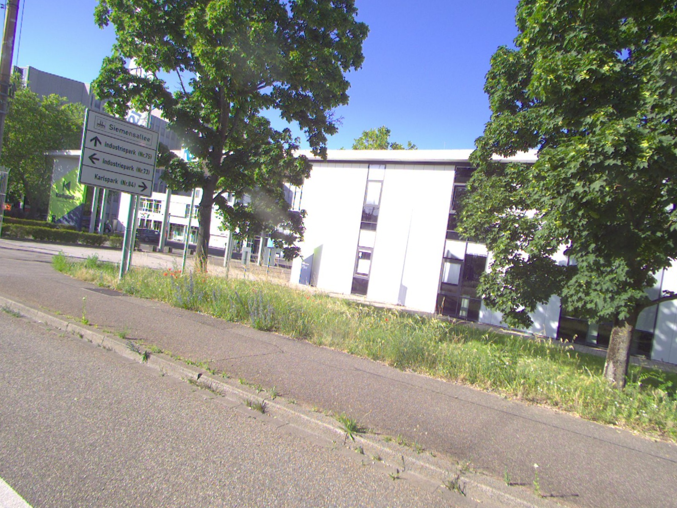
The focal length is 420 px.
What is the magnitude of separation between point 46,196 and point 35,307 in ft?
174

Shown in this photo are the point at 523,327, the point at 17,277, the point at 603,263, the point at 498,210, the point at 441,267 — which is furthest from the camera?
the point at 441,267

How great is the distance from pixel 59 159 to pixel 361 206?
131 feet

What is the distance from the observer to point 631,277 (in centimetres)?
709

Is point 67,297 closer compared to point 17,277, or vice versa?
point 67,297

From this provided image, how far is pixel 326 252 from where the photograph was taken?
85.8 ft

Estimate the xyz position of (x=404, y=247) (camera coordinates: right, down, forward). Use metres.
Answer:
(3.72, -0.37, 23.14)

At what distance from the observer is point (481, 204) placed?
9511 mm

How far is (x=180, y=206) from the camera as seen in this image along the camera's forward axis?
255 feet

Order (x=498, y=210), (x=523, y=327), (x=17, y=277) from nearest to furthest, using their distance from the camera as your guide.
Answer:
(x=523, y=327), (x=498, y=210), (x=17, y=277)

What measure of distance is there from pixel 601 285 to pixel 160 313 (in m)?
7.74

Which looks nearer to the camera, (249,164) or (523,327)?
(523,327)

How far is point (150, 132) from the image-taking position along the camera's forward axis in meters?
11.9

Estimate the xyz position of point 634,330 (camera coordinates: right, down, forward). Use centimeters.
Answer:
(562, 139, 757)

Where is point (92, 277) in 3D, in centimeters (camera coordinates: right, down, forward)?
(-705, 65, 1246)

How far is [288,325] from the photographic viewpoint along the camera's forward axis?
768 centimetres

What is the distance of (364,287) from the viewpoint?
91.6 ft

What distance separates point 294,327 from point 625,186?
5928mm

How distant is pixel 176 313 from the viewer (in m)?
8.62

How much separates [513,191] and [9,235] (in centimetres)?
2987

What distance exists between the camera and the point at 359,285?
28.6 meters

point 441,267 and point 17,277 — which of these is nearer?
point 17,277

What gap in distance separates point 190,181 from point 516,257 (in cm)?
1059
